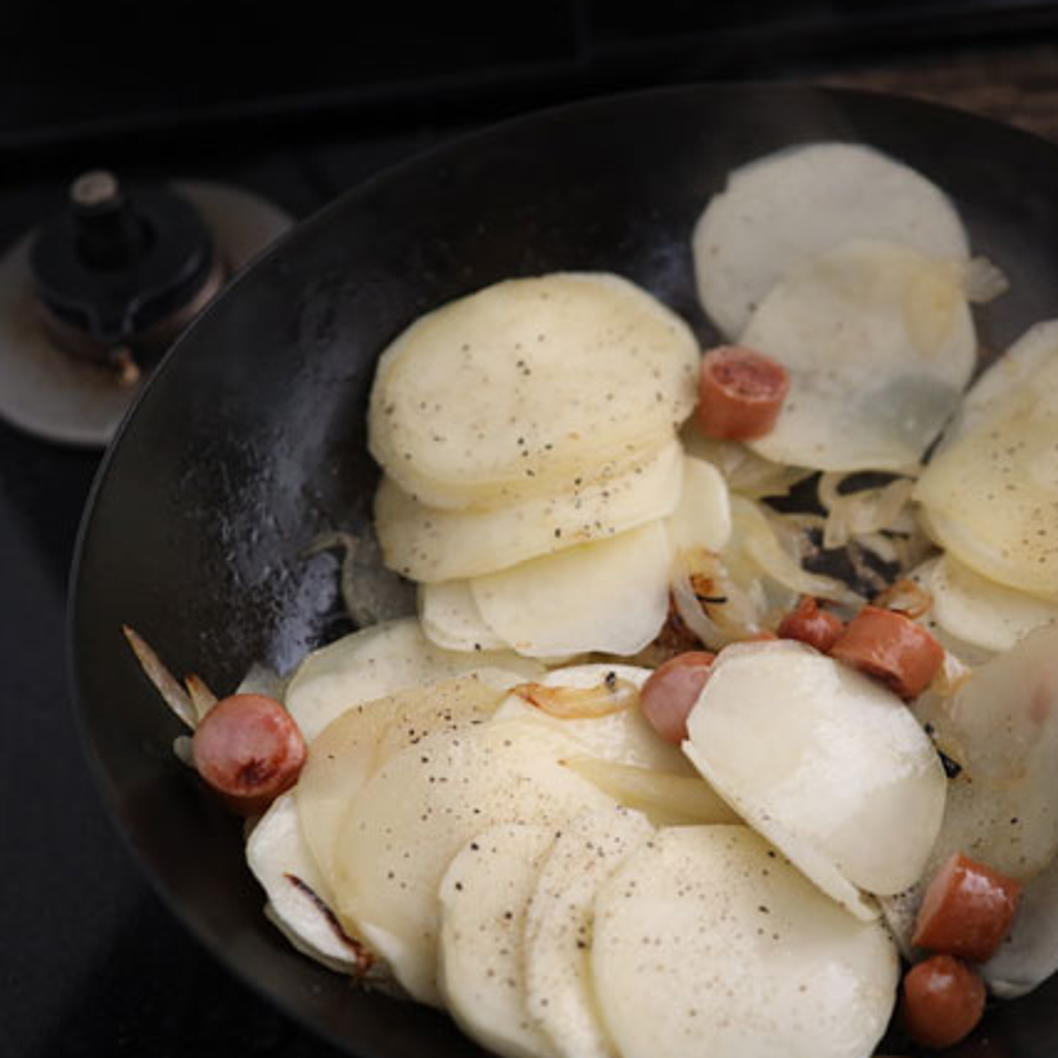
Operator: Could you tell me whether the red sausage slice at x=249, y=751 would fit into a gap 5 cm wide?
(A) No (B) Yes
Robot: B
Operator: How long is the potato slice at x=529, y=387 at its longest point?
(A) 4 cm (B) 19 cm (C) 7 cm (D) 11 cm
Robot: C
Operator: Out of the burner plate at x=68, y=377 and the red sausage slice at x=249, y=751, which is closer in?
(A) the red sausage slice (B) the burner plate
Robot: A
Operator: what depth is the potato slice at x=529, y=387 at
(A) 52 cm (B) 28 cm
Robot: A
